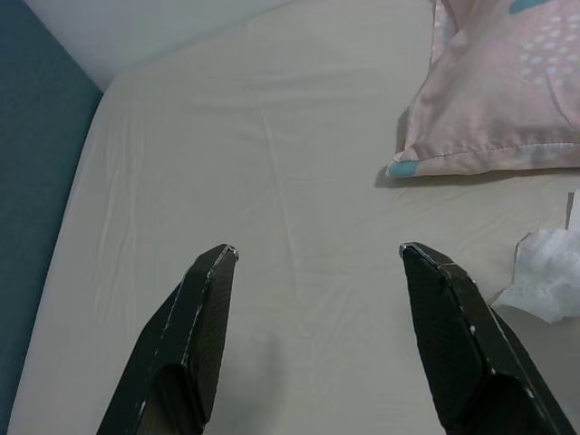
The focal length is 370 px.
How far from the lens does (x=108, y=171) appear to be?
0.617 metres

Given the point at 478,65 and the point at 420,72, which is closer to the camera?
the point at 478,65

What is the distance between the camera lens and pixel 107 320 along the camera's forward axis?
1.471 feet

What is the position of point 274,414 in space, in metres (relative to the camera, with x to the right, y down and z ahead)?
(-0.019, 0.179, 0.336)

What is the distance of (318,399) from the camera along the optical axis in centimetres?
33.1

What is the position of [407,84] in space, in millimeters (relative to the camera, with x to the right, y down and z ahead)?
(158, -187, 517)

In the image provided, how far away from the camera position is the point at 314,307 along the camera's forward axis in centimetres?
37.7

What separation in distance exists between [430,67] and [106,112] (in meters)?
0.611

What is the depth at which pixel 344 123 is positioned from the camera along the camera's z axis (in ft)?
1.676

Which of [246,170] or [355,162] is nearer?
[355,162]

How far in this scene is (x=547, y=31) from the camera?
320 mm

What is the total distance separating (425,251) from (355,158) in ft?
1.246

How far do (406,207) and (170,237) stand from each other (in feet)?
0.991

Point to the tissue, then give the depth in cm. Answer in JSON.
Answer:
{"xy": [548, 272], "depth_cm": 30.9}

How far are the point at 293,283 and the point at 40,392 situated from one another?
0.320m

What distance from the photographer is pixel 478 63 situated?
1.149 ft

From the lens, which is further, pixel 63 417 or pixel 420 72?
pixel 420 72

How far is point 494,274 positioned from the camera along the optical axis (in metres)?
0.338
